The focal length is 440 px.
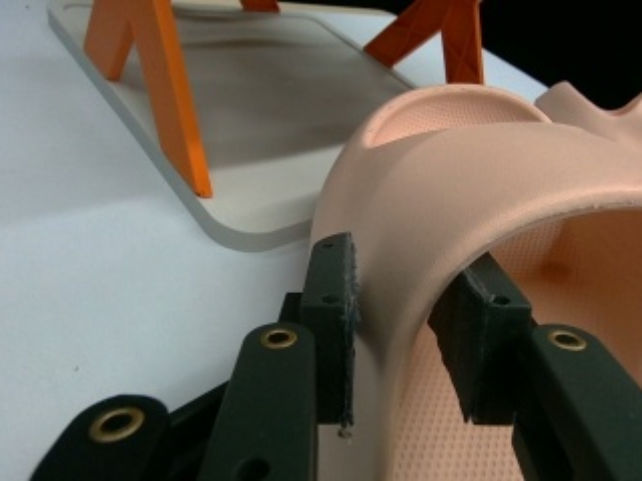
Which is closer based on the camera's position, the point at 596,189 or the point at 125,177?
the point at 596,189

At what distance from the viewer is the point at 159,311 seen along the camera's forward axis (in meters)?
0.164

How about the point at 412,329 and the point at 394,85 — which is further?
the point at 394,85

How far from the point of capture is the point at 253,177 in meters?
0.218

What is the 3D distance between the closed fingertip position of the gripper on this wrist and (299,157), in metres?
0.144

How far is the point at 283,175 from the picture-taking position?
0.225 m

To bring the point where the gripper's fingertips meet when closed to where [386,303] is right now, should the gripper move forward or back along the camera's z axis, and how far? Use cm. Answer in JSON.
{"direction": "back", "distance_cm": 2.8}

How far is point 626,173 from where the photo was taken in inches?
3.15

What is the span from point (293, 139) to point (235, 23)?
17.1 cm

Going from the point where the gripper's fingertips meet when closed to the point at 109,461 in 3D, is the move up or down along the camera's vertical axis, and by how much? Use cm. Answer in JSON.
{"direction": "down", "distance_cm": 1.9}

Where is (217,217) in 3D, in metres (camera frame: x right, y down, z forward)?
(-0.044, -0.010, 0.192)

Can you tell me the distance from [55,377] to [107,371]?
14 mm

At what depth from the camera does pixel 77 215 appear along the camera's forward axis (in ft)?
0.620

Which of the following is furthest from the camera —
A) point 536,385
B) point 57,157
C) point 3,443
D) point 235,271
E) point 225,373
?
point 57,157

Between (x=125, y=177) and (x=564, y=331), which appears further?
(x=125, y=177)

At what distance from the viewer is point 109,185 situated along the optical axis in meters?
0.207

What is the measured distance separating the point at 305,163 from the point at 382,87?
0.477ft

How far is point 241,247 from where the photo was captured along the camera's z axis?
0.638 feet

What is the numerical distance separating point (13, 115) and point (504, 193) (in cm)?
24.5

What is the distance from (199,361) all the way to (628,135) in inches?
11.18

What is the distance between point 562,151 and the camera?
8.7cm

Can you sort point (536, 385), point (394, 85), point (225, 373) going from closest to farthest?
point (536, 385)
point (225, 373)
point (394, 85)

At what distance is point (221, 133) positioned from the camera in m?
0.239

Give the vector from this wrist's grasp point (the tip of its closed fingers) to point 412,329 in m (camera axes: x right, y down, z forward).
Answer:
(-0.003, 0.010, -0.033)

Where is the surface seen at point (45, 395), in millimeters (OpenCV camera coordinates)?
(-82, 46, 135)

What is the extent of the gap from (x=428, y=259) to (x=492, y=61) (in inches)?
22.12

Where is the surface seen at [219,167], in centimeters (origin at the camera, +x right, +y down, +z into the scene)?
(-4.9, -3.6, 21.7)
